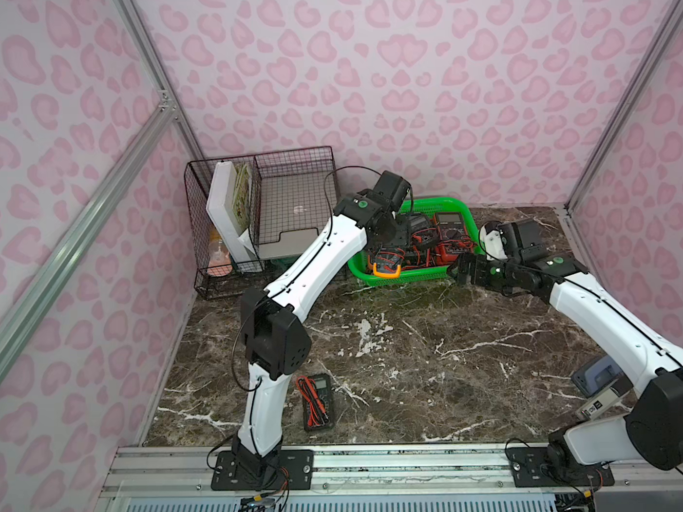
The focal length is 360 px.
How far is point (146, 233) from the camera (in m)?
0.89
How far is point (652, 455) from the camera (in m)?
0.45
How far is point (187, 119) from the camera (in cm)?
100.3
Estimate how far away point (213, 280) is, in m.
1.04
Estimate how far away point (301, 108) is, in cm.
99.9
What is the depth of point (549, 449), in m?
0.68
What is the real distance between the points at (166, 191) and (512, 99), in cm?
95.8
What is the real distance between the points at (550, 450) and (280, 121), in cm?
99.9
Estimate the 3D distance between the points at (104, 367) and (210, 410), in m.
0.23
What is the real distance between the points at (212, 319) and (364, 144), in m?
0.65
